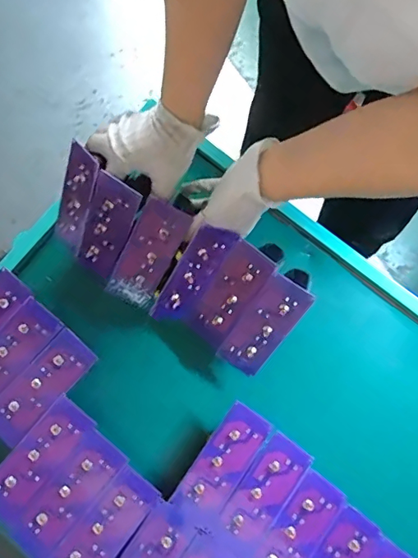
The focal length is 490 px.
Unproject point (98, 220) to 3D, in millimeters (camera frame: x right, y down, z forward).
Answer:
(-125, -67, 549)

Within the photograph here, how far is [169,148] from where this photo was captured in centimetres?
50.1

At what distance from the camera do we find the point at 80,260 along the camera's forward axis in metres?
0.60

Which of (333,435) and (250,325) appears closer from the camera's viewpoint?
(250,325)

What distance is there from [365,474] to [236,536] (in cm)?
23.9

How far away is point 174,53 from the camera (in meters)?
0.47

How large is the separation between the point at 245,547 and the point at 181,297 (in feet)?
0.94

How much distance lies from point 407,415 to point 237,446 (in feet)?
0.91

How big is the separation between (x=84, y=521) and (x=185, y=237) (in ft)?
1.09

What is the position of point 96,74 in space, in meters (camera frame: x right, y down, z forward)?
(-0.311, -0.564, 1.327)

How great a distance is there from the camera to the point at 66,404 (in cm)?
56.4

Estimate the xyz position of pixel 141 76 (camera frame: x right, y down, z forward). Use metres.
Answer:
(-0.190, -0.570, 1.357)

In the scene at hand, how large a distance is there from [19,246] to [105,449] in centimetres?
28.3

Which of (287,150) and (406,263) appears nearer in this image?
(287,150)

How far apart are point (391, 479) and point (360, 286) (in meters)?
0.27

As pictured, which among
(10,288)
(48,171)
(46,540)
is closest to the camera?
(46,540)

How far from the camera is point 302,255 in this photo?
0.67m

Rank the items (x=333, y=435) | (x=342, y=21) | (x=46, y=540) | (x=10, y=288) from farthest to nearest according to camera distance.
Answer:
(x=333, y=435)
(x=10, y=288)
(x=46, y=540)
(x=342, y=21)

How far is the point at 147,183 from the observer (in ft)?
1.70

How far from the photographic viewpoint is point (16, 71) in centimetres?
129.0

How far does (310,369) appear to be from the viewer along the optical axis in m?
0.70

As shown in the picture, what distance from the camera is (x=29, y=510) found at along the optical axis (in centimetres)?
53.4

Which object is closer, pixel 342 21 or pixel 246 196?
pixel 342 21
